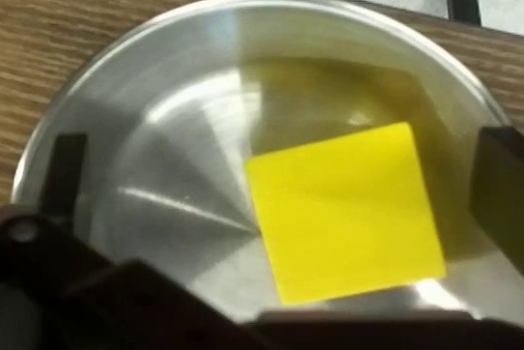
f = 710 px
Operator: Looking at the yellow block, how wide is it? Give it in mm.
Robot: around 41 millimetres
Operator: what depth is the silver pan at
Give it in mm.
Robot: around 200 millimetres
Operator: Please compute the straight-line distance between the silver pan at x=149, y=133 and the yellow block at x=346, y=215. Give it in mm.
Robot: around 58 millimetres
